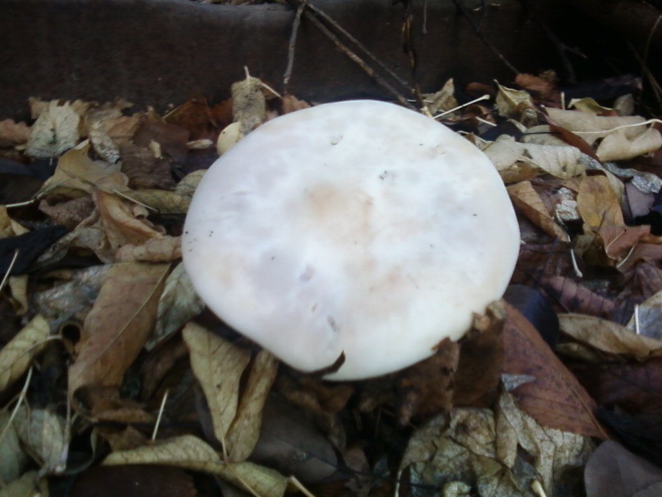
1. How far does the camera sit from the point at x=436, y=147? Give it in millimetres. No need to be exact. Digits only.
254
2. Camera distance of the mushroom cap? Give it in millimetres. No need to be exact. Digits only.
233
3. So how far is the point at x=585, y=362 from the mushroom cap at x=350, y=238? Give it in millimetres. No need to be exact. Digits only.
110
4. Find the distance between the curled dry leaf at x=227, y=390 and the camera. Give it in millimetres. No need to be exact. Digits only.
253
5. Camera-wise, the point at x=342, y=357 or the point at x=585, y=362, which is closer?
point at x=342, y=357
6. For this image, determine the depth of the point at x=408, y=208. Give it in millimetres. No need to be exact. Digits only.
241
